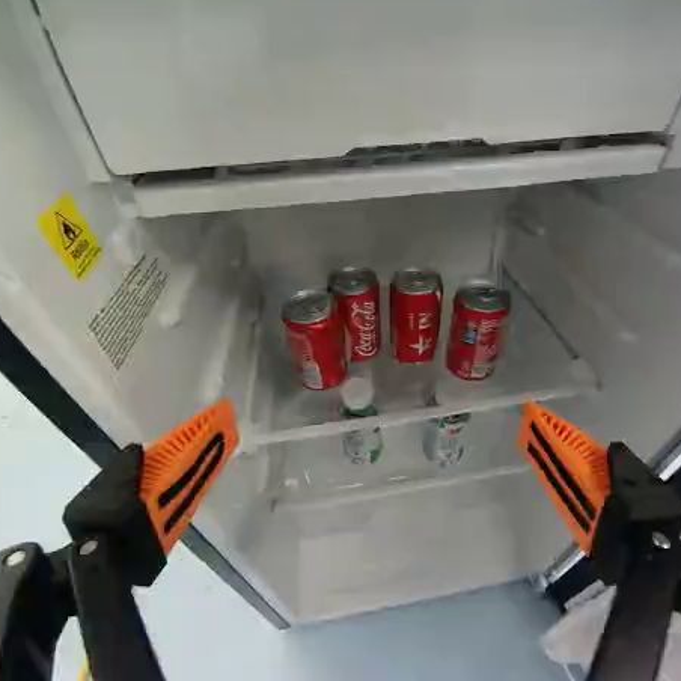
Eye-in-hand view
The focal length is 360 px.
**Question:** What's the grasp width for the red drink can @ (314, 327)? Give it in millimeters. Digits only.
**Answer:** 52

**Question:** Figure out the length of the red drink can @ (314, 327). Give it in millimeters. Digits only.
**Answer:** 108

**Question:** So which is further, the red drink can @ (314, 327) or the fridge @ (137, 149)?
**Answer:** red drink can

